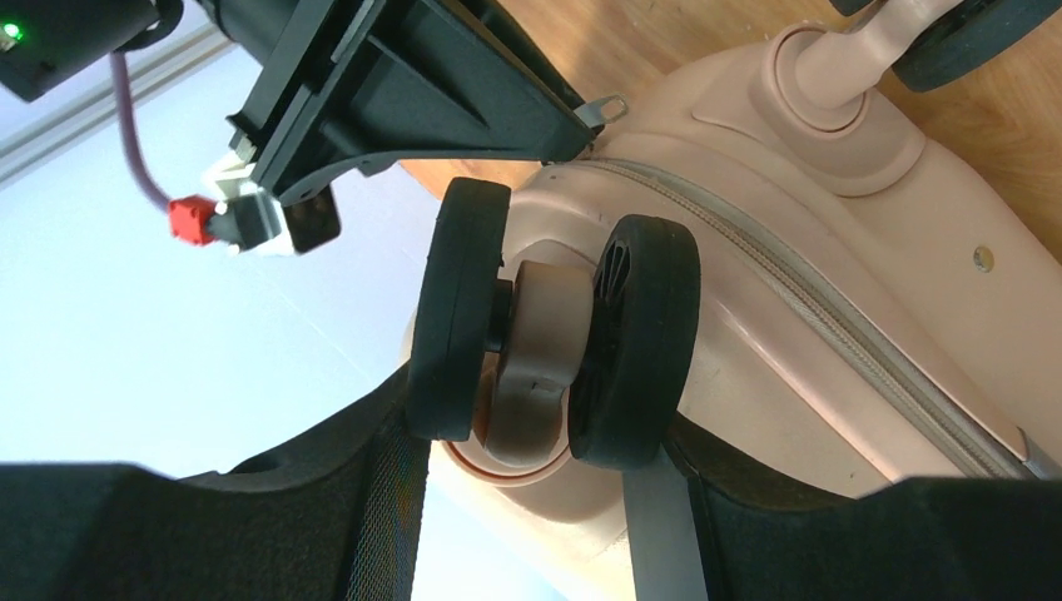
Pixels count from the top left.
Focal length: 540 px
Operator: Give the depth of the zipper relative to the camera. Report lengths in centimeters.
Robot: 18.3 centimetres
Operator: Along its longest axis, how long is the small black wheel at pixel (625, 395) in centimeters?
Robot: 4.8 centimetres
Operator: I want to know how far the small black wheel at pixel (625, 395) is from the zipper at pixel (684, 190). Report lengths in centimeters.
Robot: 10.9 centimetres
